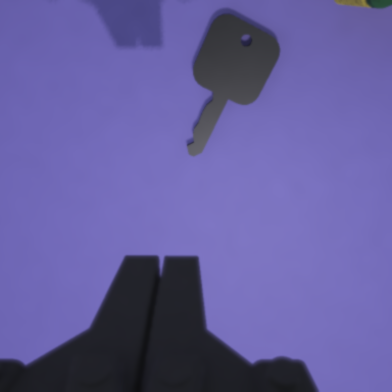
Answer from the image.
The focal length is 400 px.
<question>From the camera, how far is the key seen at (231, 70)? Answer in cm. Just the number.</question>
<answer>14.4</answer>
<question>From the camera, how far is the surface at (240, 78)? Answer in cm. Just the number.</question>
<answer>14.5</answer>
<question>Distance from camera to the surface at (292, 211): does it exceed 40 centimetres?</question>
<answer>no</answer>
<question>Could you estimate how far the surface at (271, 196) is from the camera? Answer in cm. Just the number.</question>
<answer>17.0</answer>
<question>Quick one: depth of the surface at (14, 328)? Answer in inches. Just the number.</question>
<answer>8.1</answer>
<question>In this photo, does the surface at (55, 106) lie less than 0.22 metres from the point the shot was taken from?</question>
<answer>yes</answer>
